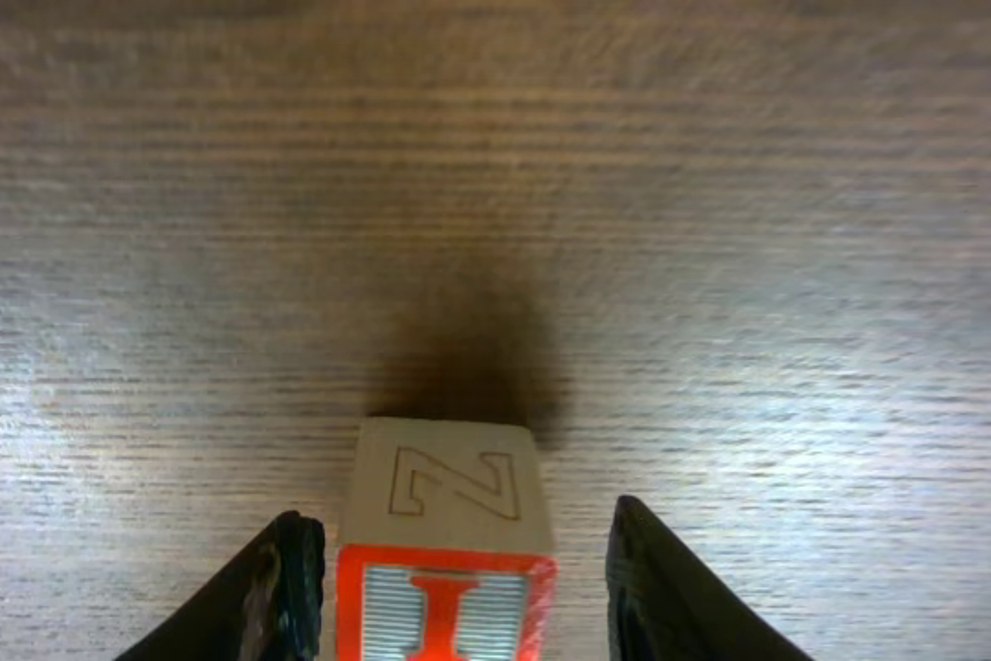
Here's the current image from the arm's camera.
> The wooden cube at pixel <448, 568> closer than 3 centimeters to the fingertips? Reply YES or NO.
YES
